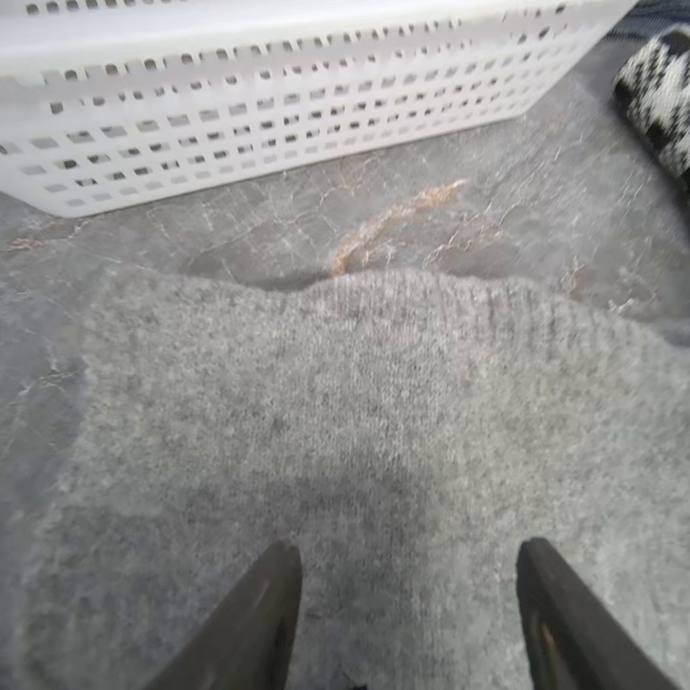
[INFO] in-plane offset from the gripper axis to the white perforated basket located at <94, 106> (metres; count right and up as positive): (-0.098, 0.095)
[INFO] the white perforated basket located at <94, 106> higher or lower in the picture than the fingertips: higher
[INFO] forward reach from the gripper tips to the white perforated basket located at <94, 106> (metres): 0.079
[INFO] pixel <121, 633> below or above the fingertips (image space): below
